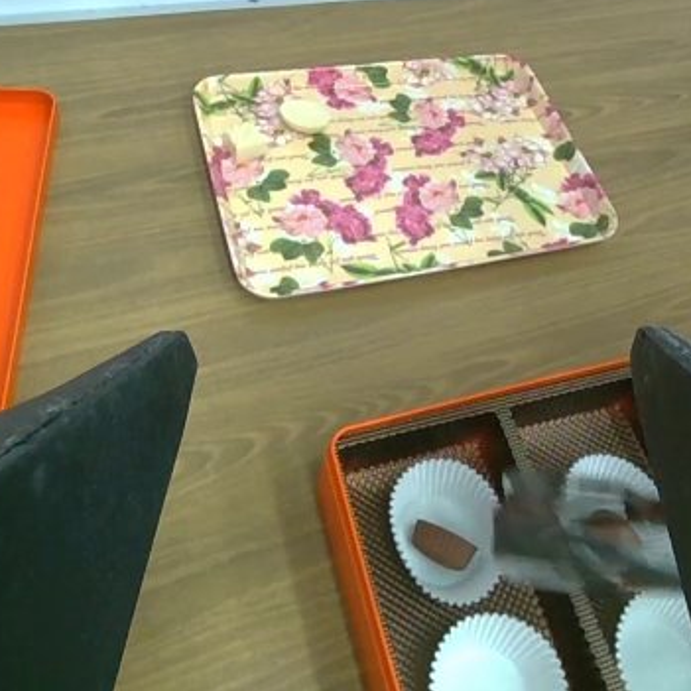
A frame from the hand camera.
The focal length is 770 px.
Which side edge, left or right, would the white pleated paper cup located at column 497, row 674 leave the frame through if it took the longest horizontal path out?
left
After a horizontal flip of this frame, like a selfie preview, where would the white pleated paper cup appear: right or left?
left
